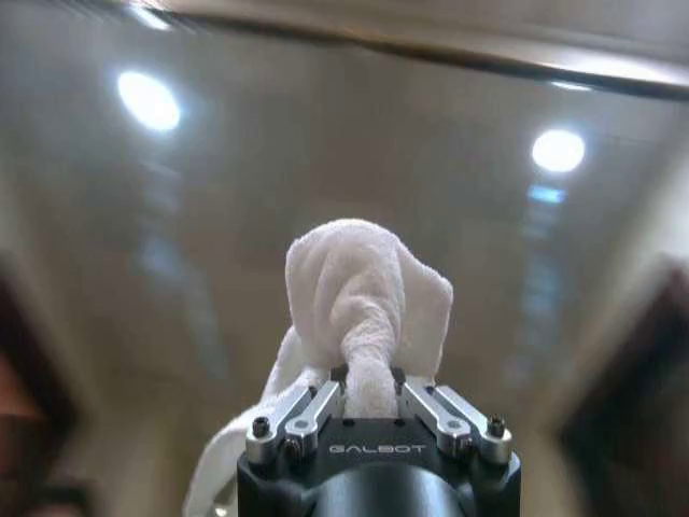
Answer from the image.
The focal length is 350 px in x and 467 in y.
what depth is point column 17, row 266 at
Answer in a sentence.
That's 116.4 centimeters.
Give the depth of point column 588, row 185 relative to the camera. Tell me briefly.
Close to 113.1 centimeters.
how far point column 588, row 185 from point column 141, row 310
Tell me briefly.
Close to 171.4 centimeters.
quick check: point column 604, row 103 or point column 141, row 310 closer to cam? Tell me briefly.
Going with point column 604, row 103.
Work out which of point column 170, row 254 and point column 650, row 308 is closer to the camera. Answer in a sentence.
I'd say point column 650, row 308.
